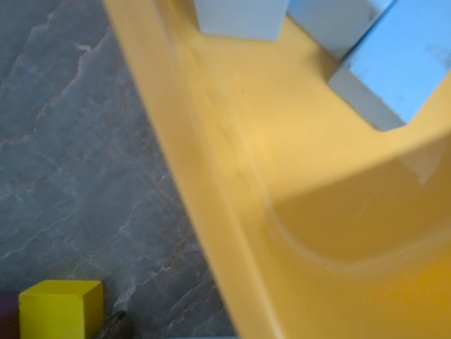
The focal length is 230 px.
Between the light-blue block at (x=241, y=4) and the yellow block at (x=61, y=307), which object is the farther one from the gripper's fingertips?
The light-blue block.
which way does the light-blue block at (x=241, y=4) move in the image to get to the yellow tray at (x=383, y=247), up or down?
Down.
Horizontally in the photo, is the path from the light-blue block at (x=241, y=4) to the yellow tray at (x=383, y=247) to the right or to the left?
Right.
